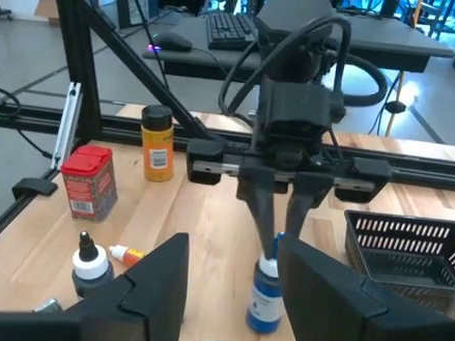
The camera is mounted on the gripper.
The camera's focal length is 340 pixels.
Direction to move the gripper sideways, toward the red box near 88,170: left.
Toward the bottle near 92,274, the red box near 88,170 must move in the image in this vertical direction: down.
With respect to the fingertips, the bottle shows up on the left side of the frame.
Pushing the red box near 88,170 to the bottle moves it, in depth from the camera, closer
